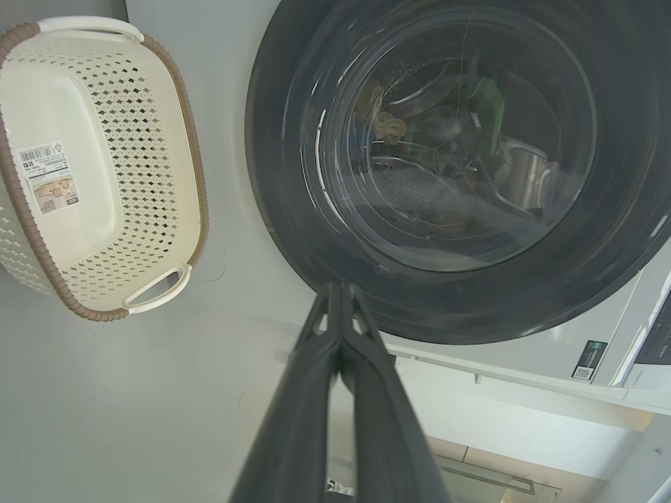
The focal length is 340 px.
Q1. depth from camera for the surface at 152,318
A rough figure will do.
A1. approx. 67 cm

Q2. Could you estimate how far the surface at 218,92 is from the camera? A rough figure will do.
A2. approx. 44 cm

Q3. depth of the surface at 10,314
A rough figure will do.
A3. approx. 41 cm

